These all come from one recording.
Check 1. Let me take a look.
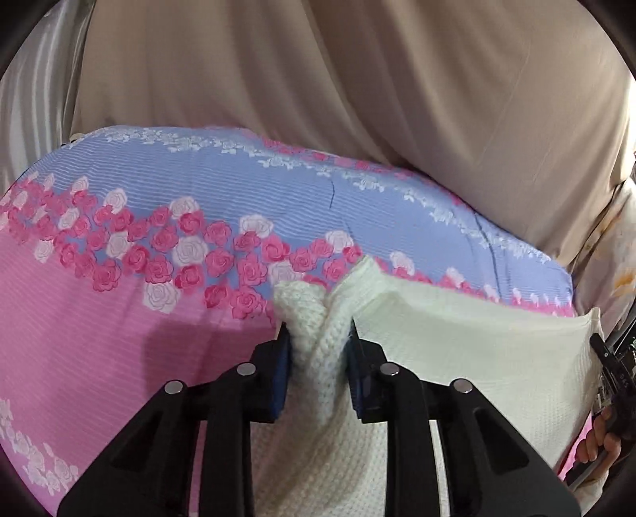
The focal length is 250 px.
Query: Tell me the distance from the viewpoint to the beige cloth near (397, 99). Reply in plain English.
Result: 13.5 inches or so.
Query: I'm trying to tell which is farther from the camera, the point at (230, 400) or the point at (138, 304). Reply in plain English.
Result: The point at (138, 304), I'd say.
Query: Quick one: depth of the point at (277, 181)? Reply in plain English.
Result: It's roughly 13.0 inches from the lens.
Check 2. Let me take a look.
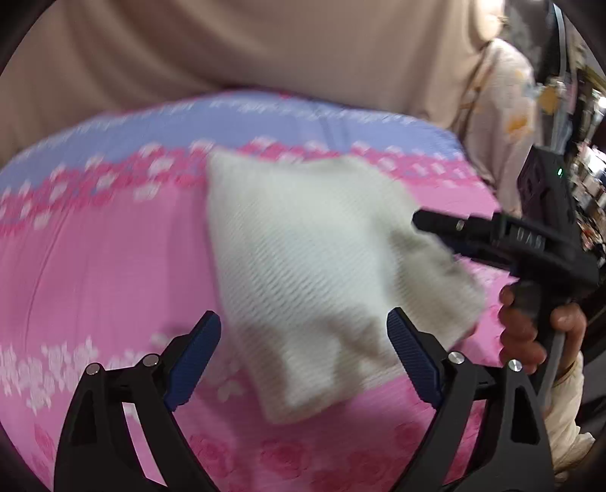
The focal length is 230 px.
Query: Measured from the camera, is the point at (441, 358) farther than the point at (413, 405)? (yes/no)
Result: no
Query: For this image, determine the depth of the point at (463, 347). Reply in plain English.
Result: I'd say 7.7 inches.
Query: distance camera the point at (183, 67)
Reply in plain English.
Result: It's roughly 14.2 inches from the lens.
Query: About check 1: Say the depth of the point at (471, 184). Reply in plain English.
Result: Its depth is about 17.6 inches.
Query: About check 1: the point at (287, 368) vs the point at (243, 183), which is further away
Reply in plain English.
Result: That would be the point at (243, 183).
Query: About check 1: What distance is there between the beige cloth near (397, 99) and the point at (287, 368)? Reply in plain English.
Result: roughly 17.2 inches
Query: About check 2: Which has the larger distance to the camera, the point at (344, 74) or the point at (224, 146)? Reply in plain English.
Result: The point at (344, 74).
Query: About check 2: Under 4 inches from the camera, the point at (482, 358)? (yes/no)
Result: no
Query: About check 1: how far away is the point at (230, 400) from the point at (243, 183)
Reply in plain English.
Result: My estimate is 11.5 inches.
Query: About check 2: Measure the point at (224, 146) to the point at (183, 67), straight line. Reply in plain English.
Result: They're about 11.2 inches apart.
